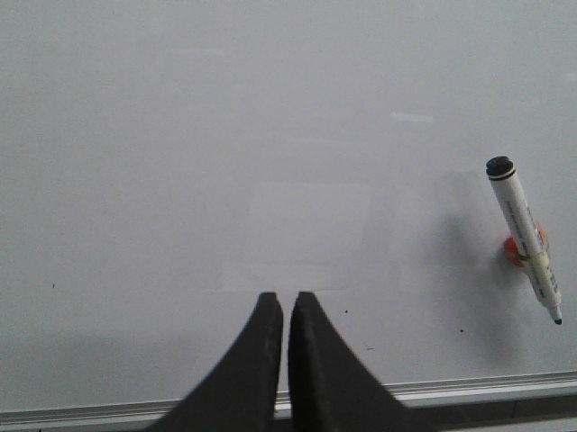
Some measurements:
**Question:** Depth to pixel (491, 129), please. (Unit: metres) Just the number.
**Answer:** 0.277

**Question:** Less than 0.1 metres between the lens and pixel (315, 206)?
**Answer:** No

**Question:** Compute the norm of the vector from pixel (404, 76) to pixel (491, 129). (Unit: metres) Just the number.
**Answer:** 0.067

